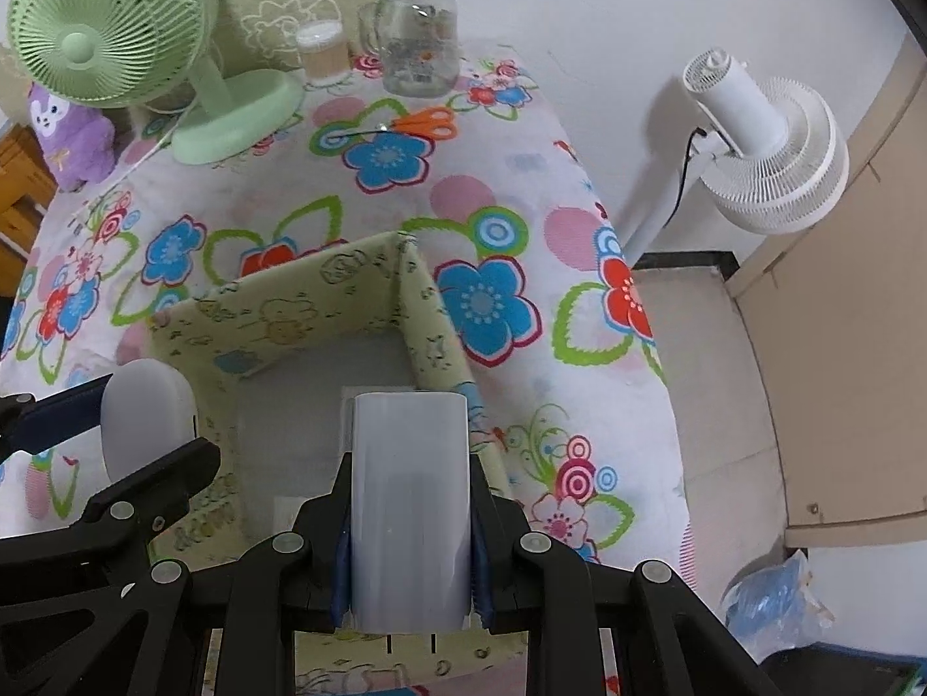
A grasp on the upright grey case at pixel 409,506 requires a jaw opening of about 27 millimetres.
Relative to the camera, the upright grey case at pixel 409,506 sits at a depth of 83 millimetres.
